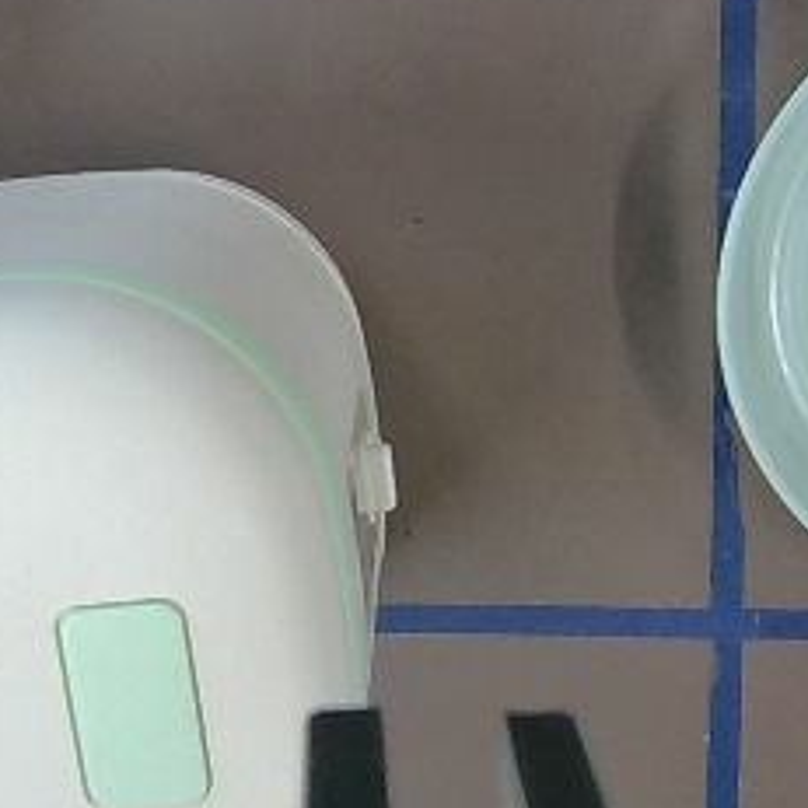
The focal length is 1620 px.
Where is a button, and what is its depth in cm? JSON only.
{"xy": [127, 662], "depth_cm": 31.5}
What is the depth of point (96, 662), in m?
0.316
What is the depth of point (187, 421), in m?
0.315
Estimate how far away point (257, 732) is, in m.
0.321
